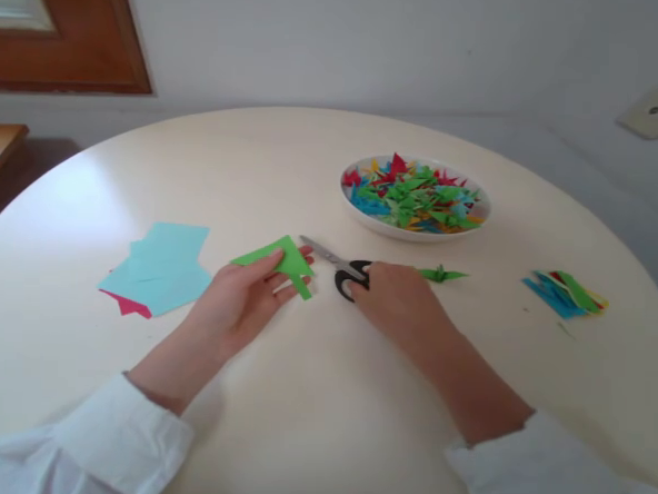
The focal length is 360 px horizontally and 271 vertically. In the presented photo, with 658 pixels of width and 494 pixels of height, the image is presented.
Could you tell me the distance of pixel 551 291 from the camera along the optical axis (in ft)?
1.453

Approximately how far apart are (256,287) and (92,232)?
0.232m

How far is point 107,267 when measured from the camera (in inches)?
14.19

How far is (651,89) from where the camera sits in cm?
64.2

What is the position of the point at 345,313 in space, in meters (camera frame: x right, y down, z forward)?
(0.014, 0.086, 0.375)

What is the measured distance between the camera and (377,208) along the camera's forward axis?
0.460 m

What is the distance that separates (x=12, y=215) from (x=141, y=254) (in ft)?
0.586

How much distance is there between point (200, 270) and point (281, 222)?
129 millimetres

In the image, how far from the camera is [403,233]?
1.473 ft

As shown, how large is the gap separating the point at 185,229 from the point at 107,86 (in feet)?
1.463

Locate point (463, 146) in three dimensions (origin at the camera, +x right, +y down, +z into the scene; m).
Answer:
(0.236, -0.239, 0.642)

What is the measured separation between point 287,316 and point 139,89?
0.602 metres

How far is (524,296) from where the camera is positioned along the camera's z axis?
437 millimetres

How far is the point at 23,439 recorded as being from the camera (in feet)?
0.689

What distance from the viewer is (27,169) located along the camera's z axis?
0.606 metres

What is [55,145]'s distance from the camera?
0.626m

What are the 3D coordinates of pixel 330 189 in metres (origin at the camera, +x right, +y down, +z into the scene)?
(0.001, -0.108, 0.495)
